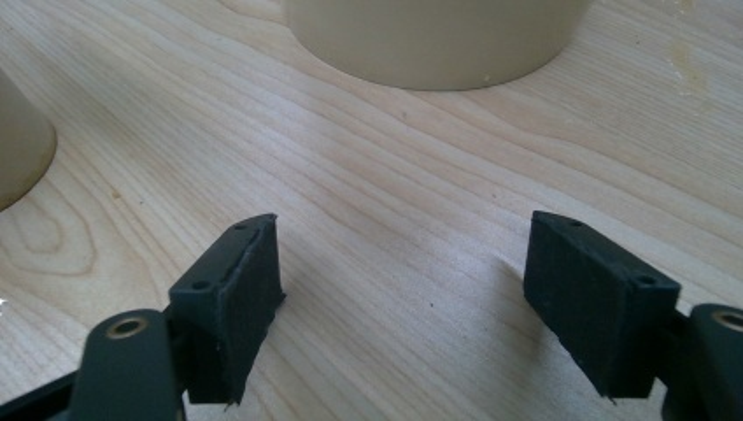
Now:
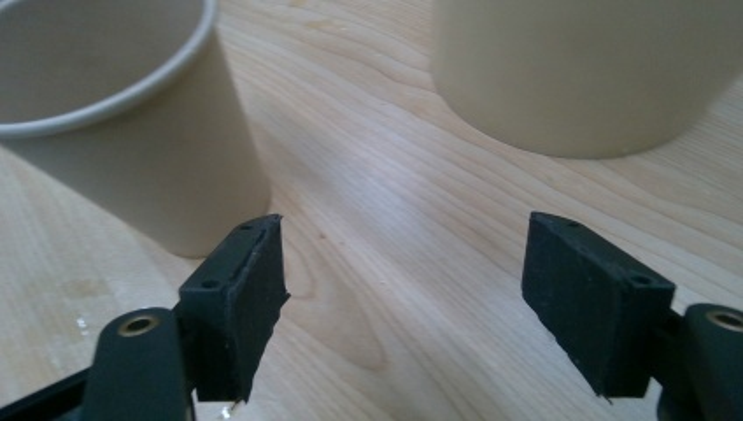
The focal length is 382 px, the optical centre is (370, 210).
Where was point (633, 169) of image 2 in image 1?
[496, 100]
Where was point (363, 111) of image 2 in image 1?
[193, 47]
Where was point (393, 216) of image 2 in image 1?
[212, 166]
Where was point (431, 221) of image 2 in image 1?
[259, 170]
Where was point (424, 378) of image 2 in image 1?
hidden
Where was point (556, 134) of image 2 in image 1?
[406, 59]
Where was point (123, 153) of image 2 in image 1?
out of view
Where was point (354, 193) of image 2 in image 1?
[167, 142]
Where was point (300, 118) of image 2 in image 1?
[112, 57]
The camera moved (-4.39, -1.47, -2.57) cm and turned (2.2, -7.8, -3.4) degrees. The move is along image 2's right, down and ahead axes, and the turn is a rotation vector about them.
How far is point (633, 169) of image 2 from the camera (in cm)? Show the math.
In image 1: (496, 100)
Lens distortion: small
Without the rotation = (496, 100) rotated by (-2.2, 7.8, 3.4) degrees = (561, 119)
Parallax in x = 561 - 633 = -72 px
Pixels from centre = 561 - 370 = 191 px
Depth = (focal length * move right - pixels from centre * move ahead) / parallax = (382 * (-4.39) - 191 * (-2.57)) / (-72) = (-1676.98 - (-490.87)) / (-72) = -1186.11 / (-72) = 16.5 cm
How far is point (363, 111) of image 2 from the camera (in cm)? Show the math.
In image 1: (193, 47)
Lens distortion: small
Without the rotation = (193, 47) rotated by (-2.2, 7.8, 3.4) degrees = (264, 64)
Parallax in x = 264 - 363 = -99 px
Pixels from centre = 264 - 370 = -106 px
Depth = (focal length * move right - pixels from centre * move ahead) / parallax = (382 * (-4.39) - (-106) * (-2.57)) / (-99) = (-1676.98 - 272.42) / (-99) = -1949.4 / (-99) = 19.7 cm
